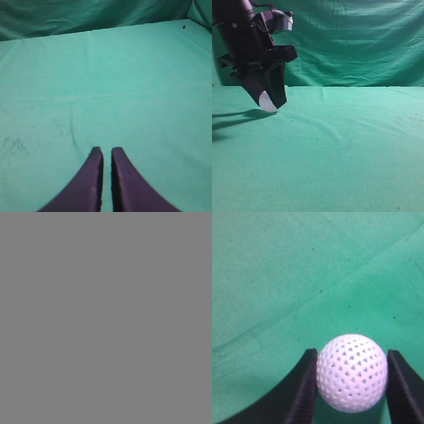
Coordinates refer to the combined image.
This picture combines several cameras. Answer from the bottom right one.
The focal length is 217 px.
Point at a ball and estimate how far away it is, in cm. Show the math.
Position in the image: (352, 373)
Opposite edges: (352, 334), (352, 412)
Apparent size = 412 − 334 = 78 px
Actual size ≈ 3.7 cm
Distance from the camera = focal length × actual size ÷ apparent size = 217 × 3.7 ÷ 78 = 10.3 cm
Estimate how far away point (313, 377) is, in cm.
9.6
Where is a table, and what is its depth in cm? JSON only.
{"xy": [341, 265], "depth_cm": 14.3}
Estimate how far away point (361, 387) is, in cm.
9.7
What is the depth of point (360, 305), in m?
0.142
